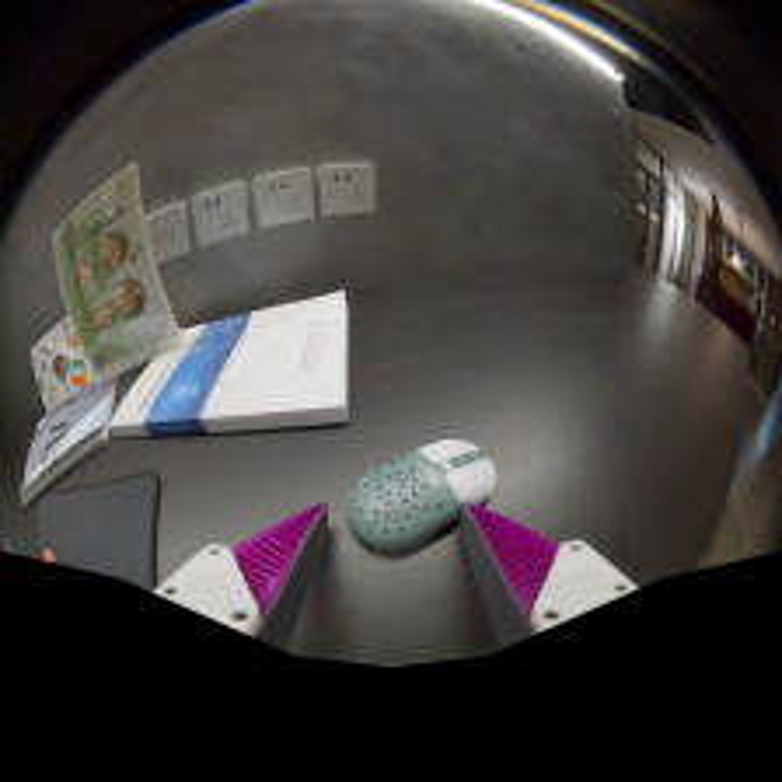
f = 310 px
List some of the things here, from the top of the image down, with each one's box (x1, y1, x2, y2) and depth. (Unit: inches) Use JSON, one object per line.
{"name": "white wall power socket", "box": [318, 161, 377, 216], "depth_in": 15.8}
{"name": "white wall power socket", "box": [255, 168, 314, 227], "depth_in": 14.7}
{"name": "white wall power socket", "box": [192, 182, 248, 248], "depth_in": 13.7}
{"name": "white wall power socket", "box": [147, 202, 192, 265], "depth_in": 12.5}
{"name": "white and blue book", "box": [112, 290, 349, 436], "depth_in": 12.1}
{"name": "green and white computer mouse", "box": [349, 440, 496, 552], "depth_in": 6.9}

